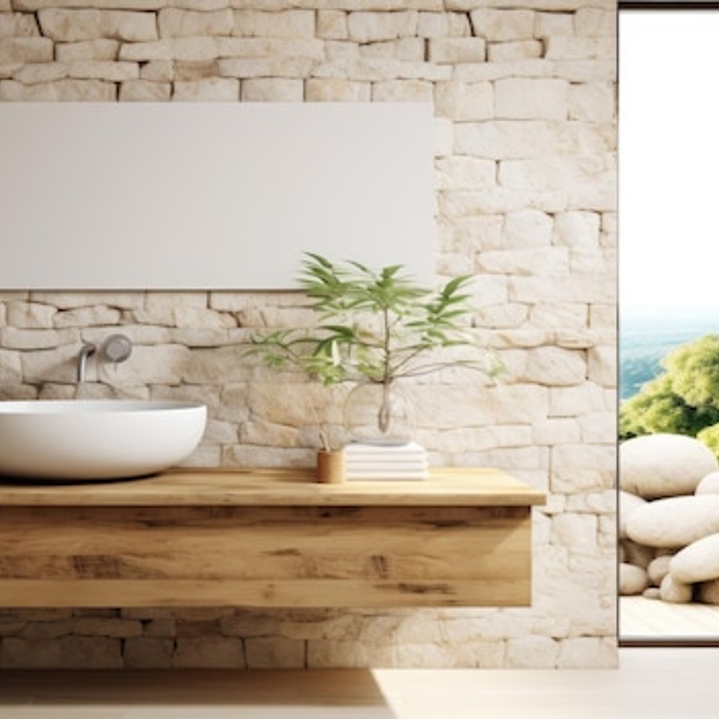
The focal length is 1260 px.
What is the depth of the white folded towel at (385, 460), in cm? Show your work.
Edge pixels: (343, 462), (429, 460)
True size ≈ 24.1 cm
Apparent size = sqrt((429 - 343)^2 + (462 - 460)^2) = 86 px
Distance from the camera = focal length * true size / apparent size = 1260 * 24.1 / 86 = 353.1 cm
